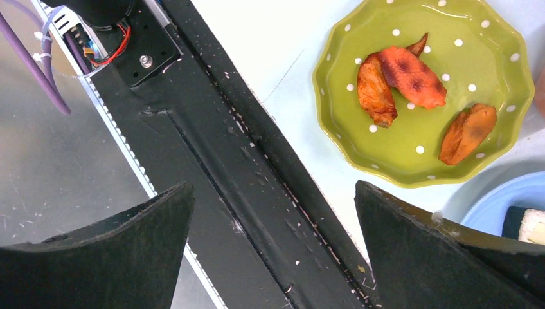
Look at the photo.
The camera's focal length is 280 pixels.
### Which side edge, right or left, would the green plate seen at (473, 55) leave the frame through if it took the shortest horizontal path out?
right

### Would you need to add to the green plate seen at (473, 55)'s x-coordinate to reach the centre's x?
no

